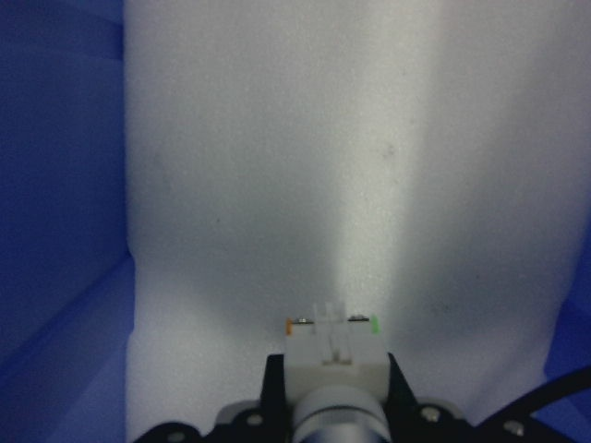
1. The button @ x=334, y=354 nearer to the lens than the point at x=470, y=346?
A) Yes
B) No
A) Yes
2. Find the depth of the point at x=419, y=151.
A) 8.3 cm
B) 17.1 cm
B) 17.1 cm
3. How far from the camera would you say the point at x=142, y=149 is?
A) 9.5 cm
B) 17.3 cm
B) 17.3 cm
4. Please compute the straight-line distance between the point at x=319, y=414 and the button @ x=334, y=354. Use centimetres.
2.1 cm
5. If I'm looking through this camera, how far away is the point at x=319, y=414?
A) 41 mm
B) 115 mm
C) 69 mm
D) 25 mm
B) 115 mm
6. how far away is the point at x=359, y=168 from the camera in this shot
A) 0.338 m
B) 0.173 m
B) 0.173 m
